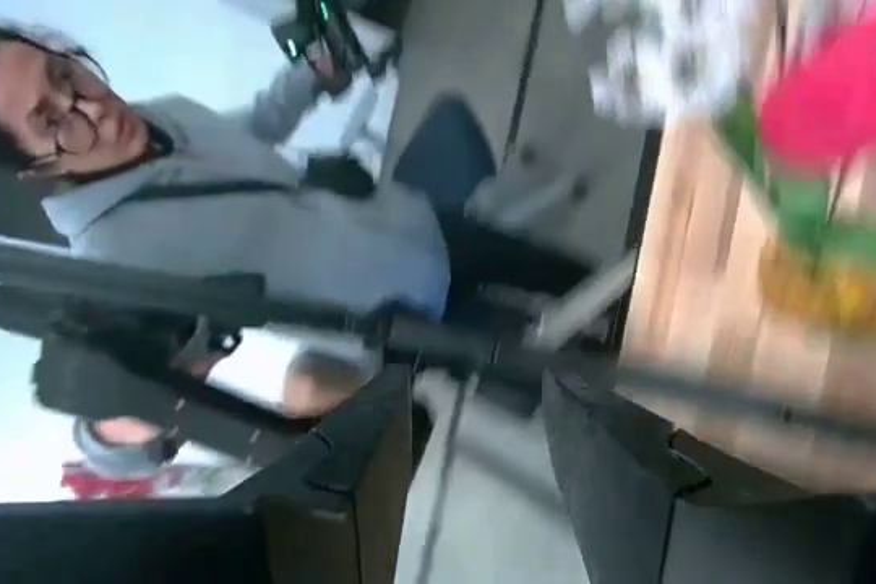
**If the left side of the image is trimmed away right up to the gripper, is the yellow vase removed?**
No.

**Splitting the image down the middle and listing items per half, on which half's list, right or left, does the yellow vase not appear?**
Left.

